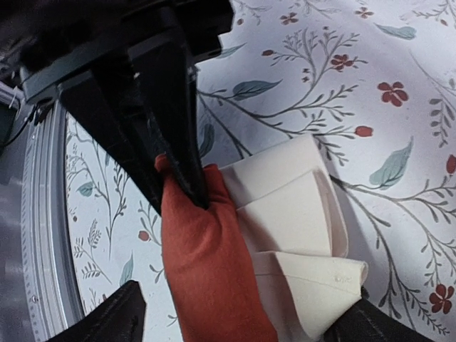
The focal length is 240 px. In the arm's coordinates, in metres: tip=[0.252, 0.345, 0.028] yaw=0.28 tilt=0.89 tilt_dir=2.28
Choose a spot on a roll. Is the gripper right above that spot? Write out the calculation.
Roll: pixel (214, 271)
Spot straight below the gripper: (232, 293)
Gap right in the picture: about -0.001 m
Gap up in the picture: about 0.011 m
Picture right, in the arm's axes = (cos(yaw), sin(yaw)) = (cos(0.28), sin(0.28)) = (0.961, 0.276)
Picture up, in the arm's axes = (-sin(yaw), cos(yaw)) = (-0.276, 0.961)
Move = gap right * picture right + gap up * picture up = -0.001 * (0.961, 0.276) + 0.011 * (-0.276, 0.961) = (-0.004, 0.010) m
Goal = tip + move = (0.252, 0.345) + (-0.004, 0.010) = (0.248, 0.355) m
Distance to move = sqrt((-0.004)^2 + 0.010^2) = 0.011 m
Lined up (within 0.02 m)? 0.011 < 0.02, so yes
